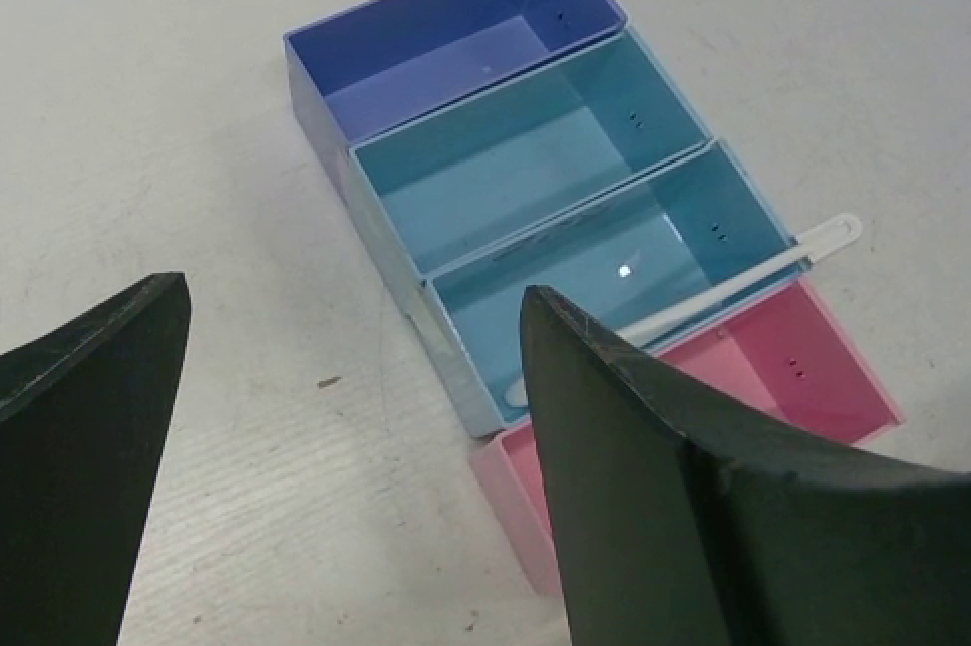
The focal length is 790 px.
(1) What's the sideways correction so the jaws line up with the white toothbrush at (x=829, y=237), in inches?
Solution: Right: 8 in.
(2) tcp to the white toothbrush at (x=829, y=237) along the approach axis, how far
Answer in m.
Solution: 0.14 m.
